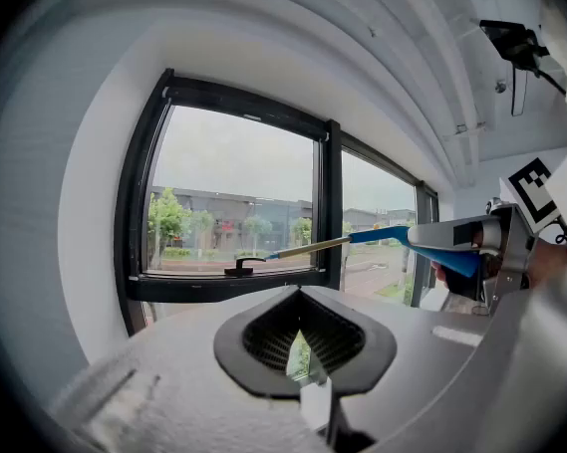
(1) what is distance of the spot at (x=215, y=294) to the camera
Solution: 55.5 centimeters.
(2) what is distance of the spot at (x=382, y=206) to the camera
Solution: 112.9 centimeters.
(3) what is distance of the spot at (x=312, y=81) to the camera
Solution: 48.6 centimeters.
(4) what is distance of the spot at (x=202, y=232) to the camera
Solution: 61.9 centimeters.
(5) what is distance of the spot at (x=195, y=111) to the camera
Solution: 54.9 centimeters.
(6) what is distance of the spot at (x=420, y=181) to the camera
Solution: 146.4 centimeters.
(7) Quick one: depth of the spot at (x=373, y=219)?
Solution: 106.6 centimeters.
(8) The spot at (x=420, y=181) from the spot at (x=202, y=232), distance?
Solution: 236.4 centimeters.
